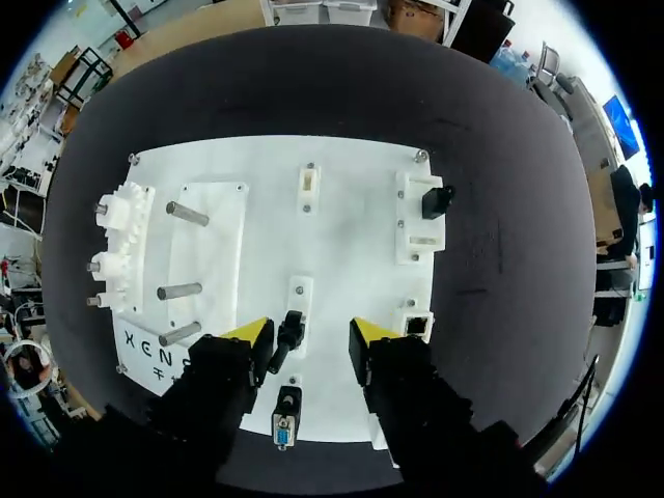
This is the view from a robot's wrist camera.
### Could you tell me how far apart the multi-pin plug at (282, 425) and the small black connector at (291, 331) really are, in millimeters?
It's about 62 millimeters.

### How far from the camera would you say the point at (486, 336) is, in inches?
The depth is 5.7 inches.

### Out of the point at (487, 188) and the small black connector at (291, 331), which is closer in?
The small black connector at (291, 331).

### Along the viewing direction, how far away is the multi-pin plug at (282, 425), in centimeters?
Close to 9.2 centimeters.

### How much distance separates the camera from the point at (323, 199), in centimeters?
That's 15.2 centimeters.

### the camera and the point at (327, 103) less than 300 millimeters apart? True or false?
true

